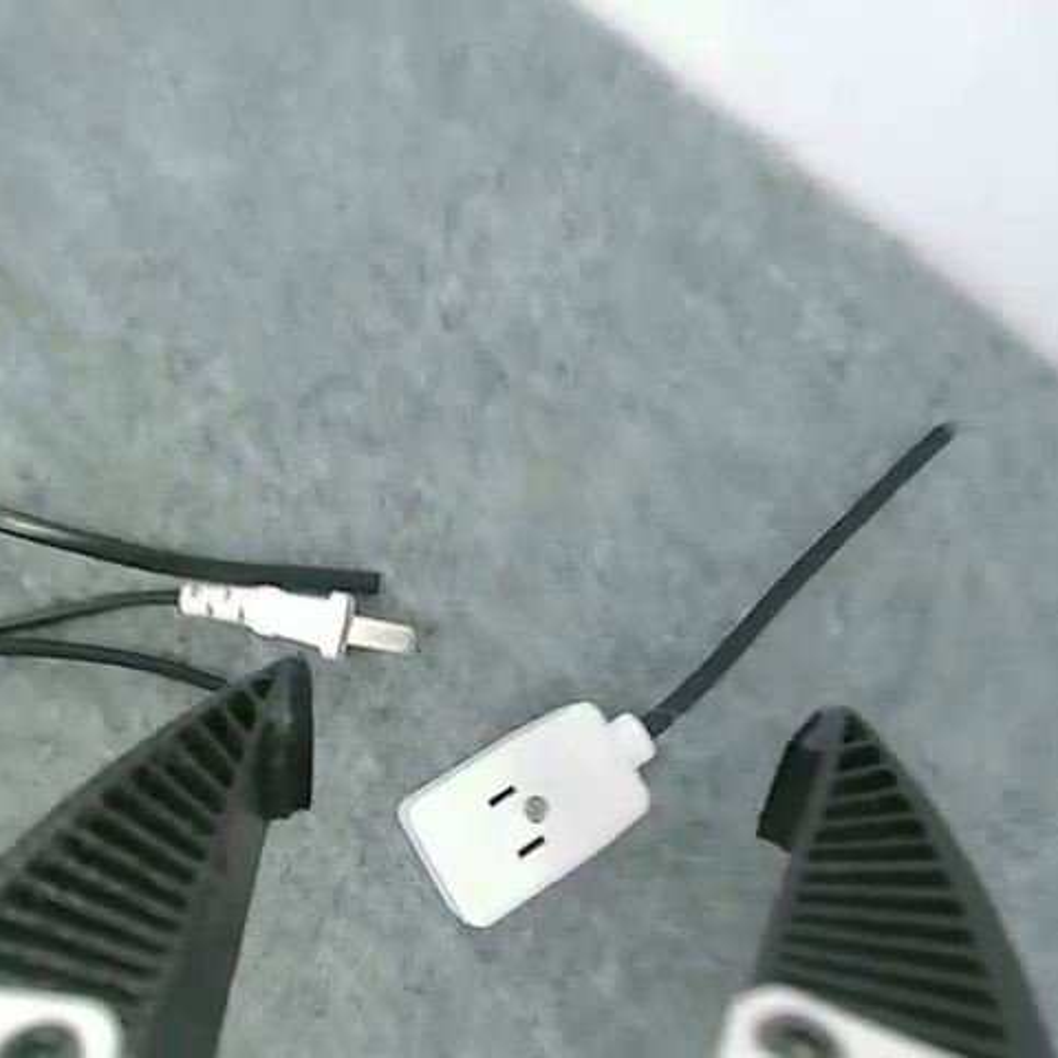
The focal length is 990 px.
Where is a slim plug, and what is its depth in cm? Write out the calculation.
Location: (292, 620)
Endpoints: (188, 615), (413, 630)
Size in pixels = √((413 - 188)² + (630 - 615)²) = 225 px
Physical size ≈ 5.4 cm
Depth = focal length · physical size / size in pixels = 990 · 5.4 / 225 = 23.8 cm
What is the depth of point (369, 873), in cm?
22.4
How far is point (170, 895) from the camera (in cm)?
8.8
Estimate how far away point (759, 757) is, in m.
0.244
